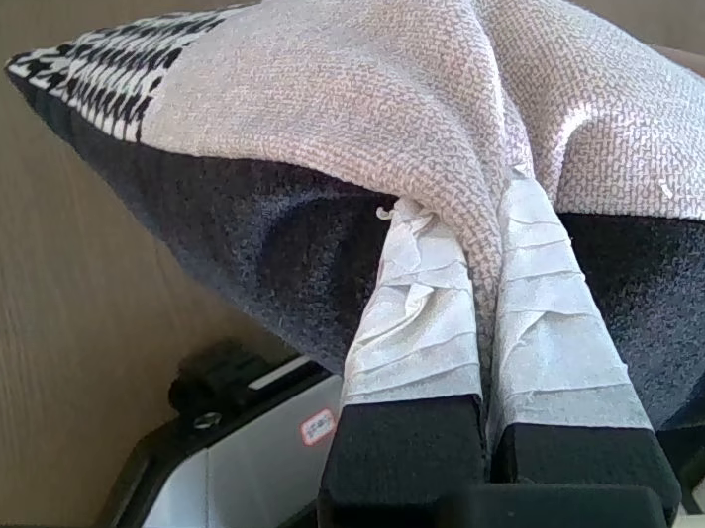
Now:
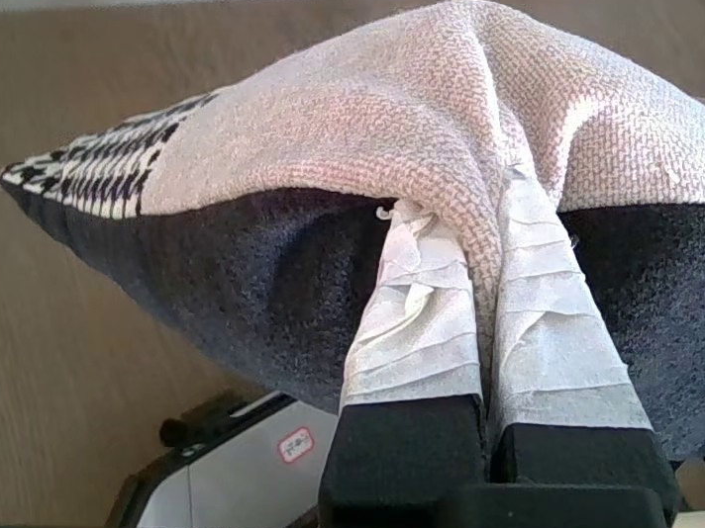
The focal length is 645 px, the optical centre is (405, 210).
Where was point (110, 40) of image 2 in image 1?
out of view
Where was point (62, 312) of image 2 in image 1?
[58, 234]
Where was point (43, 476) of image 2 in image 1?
[29, 407]
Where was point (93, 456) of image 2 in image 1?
[83, 388]
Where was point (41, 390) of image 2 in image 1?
[30, 317]
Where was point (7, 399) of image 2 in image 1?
out of view
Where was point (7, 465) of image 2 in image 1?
out of view
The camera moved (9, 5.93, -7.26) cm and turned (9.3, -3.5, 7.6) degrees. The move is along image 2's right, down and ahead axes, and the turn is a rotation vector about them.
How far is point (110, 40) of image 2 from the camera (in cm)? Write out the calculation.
In image 1: out of view, so can't triangulate
Depth ≈ 81.9 cm
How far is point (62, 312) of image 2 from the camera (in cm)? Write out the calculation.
In image 1: (58, 234)
Lens distortion: small
Corrected for the turn = (58, 234) rotated by (-9.3, 3.5, -7.6) degrees = (112, 381)
Shift in y = 381 − 312 = 69 px
Pixels from centre = 381 − 210 = 171 px
Depth = (focal length × move down − pixels from centre × move ahead) ÷ shift = (645 × 5.93 − 171 × (-7.26)) ÷ 69 = (3824.85 − (-1241.46)) ÷ 69 = 5066.31 ÷ 69 = 73.4 cm
